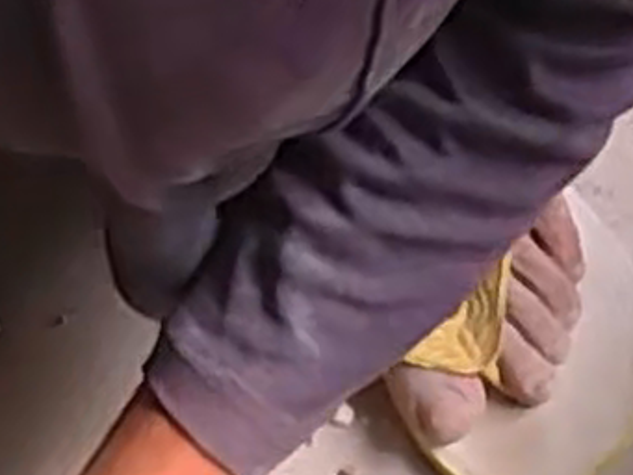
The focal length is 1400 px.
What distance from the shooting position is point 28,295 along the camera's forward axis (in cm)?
52.9

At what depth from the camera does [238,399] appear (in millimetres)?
359

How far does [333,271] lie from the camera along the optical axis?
14.41 inches

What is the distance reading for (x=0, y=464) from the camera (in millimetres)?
496

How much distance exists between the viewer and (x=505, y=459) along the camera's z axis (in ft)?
1.594

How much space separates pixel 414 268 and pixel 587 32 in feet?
0.242

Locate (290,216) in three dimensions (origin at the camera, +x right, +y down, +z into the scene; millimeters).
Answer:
(-7, -5, 368)

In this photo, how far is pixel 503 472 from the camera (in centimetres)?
48.4

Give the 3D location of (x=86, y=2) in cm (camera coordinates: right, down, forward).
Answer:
(-2.9, -2.9, 17.5)

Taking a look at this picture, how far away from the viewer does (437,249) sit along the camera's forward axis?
376 millimetres

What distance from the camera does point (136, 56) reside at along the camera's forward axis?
184 millimetres

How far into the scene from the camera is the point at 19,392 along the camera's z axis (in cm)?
51.1

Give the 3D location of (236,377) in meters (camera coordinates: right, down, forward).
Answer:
(-0.021, 0.036, 0.360)
